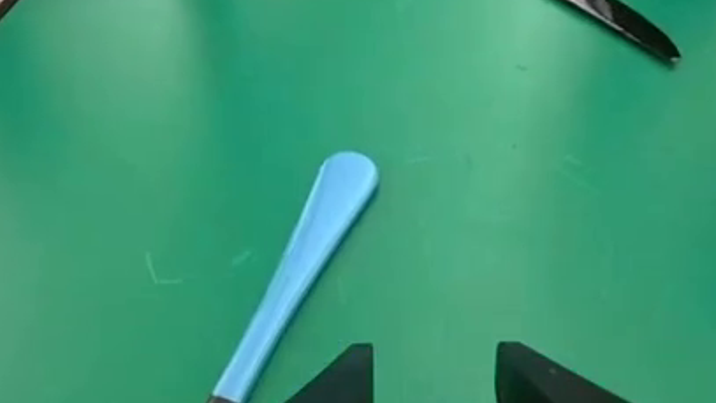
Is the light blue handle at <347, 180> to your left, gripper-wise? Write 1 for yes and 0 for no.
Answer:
1
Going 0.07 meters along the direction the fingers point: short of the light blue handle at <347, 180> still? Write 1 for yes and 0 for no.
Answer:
1
